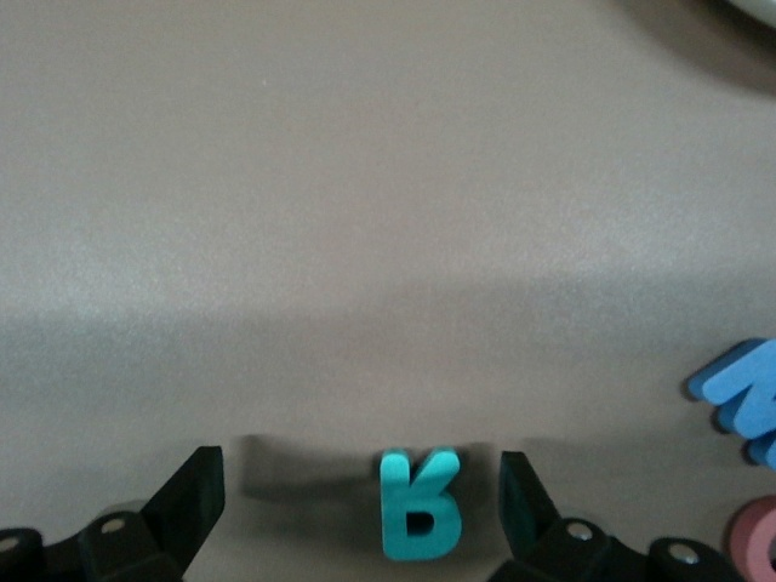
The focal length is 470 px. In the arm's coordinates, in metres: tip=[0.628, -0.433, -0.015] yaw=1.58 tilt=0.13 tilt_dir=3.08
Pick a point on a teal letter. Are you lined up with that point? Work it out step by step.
Teal letter: pixel (421, 515)
Where the gripper would land: (362, 473)
Gap right in the image ~ 0.020 m
Gap up in the image ~ -0.010 m
Image right, in the arm's axes = (cos(yaw), sin(yaw)) = (cos(1.58), sin(1.58)) = (-0.009, 1.000)
Image up, in the arm's axes = (-sin(yaw), cos(yaw)) = (-1.000, -0.009)
Move = gap right * image right + gap up * image up = 0.020 * (-0.009, 1.000) + (-0.010) * (-1.000, -0.009) = (0.010, 0.020) m
Goal = tip + move = (0.628, -0.433) + (0.010, 0.020) = (0.638, -0.413) m
Distance to move = sqrt(0.010**2 + 0.020**2) = 0.022 m
Lined up (within 0.02 m)? 0.022 >= 0.02, so no
